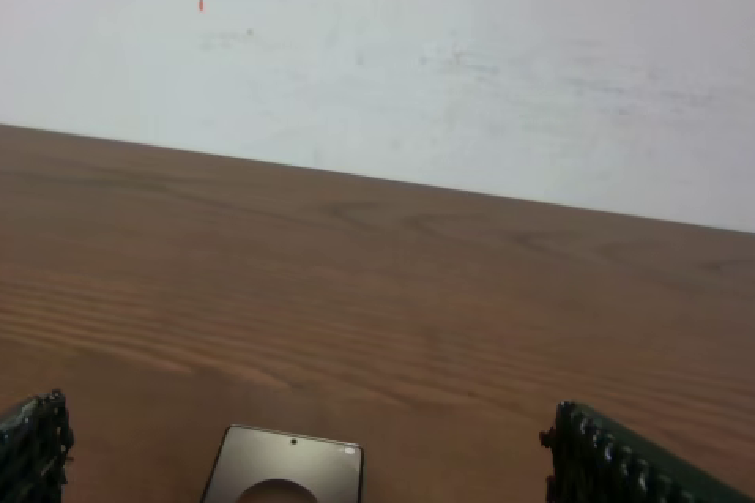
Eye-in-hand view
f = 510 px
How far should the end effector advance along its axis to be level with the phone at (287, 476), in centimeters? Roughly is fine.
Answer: 11
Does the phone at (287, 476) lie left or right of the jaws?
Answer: left
